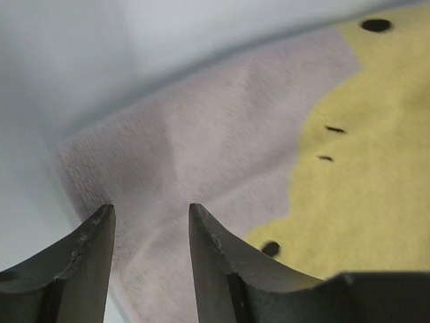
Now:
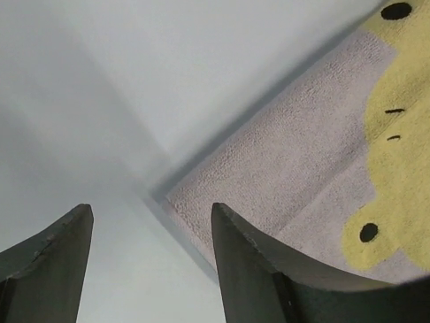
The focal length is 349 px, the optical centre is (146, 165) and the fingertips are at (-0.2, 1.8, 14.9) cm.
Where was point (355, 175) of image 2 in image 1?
[274, 184]
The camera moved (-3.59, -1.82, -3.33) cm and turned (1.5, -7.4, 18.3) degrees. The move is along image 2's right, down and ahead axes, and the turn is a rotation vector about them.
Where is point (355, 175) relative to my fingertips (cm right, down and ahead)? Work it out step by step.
In image 1: (274, 184)
Lens distortion: small
With the camera's turn undone = (274, 184) rotated by (-1.5, 7.4, -18.3) degrees = (328, 143)
Disparity in y = 143 − 175 = -32 px
Pixels from centre = 143 − 165 = -22 px
Depth = (focal length × move down − pixels from centre × move ahead) ÷ disparity = (349 × (-1.82) − (-22) × (-3.33)) ÷ (-32) = (-635.18 − 73.26) ÷ (-32) = -708.44 ÷ (-32) = 22.1 cm
Right of the camera ≈ 13.6 cm
Down from the camera ≈ 0.7 cm
Offset = (right, down, depth) − fingertips = (13.6, 0.7, 22.1) − (-0.2, 1.8, 14.9) = (13.8, -1.1, 7.2) cm
Would closing now pinch that exact spot? no
